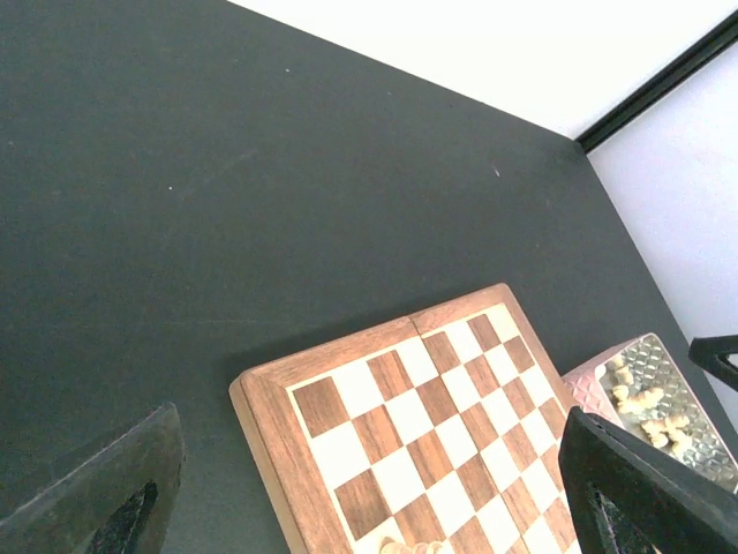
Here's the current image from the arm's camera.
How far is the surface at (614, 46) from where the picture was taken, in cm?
68.2 cm.
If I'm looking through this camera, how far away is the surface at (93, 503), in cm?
6.7 cm.
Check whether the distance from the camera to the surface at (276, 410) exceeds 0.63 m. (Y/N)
N.
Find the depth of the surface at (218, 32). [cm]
43.5 cm.
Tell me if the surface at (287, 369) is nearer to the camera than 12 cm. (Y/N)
N.
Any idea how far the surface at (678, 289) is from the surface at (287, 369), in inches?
28.8 in.
